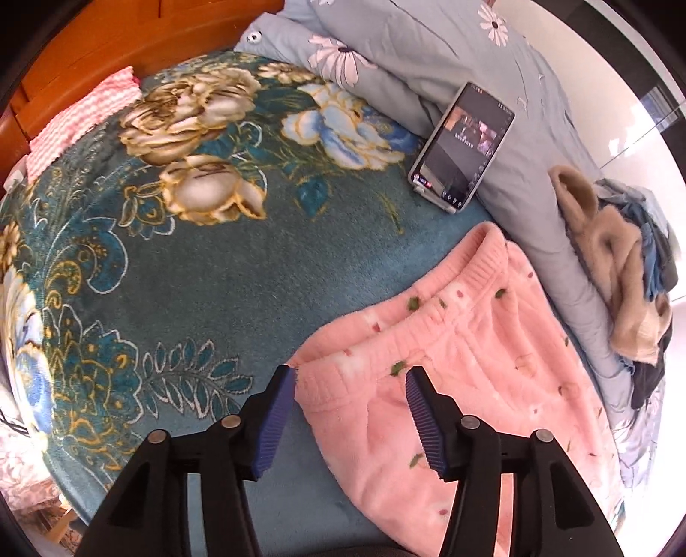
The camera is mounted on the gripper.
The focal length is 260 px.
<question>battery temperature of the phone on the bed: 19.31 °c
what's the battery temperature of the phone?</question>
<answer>19.31 °c</answer>
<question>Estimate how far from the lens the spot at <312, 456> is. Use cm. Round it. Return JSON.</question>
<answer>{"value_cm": 18}</answer>
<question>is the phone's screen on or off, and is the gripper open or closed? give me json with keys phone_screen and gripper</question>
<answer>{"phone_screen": "on", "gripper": "open"}</answer>
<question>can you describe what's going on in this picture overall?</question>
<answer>a two-jawed black gripper is reaching over a bed covered in a teal blanket with big flowers. some pink clothing is laid out in front of it, and a phone rests near a bunched-up grey-blue quilt. more clothes are piled on the right side, and there's some orange-brown wood in the top left.</answer>
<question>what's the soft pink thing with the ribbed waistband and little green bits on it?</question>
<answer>a pair of fuzzy pants</answer>
